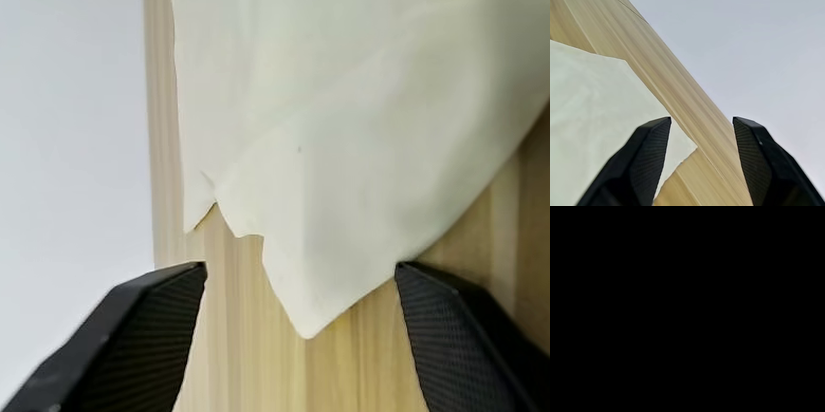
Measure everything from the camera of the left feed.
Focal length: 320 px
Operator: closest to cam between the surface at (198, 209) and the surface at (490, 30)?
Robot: The surface at (490, 30).
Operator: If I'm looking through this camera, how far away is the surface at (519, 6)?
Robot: 7 centimetres.
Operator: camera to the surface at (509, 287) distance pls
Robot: 8 centimetres.
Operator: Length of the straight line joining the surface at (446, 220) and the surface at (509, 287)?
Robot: 2 centimetres.
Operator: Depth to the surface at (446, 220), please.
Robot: 9 centimetres.
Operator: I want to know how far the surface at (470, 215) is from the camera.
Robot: 8 centimetres.
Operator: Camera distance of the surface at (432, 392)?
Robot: 7 centimetres.
